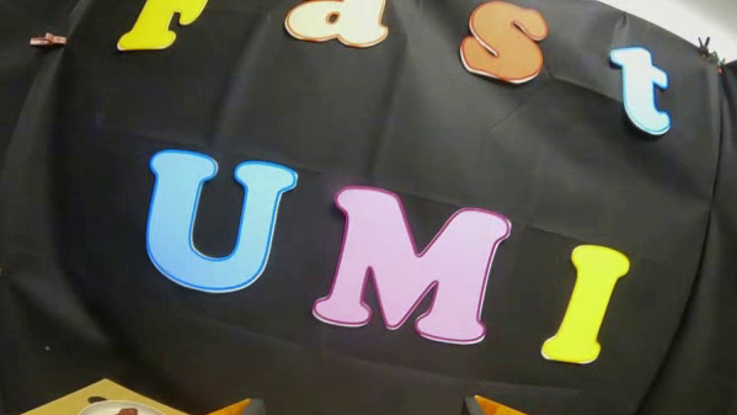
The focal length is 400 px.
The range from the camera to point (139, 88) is 80 centimeters.
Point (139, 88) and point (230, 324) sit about 65 centimeters from each other.
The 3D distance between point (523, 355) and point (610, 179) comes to 47 centimeters.
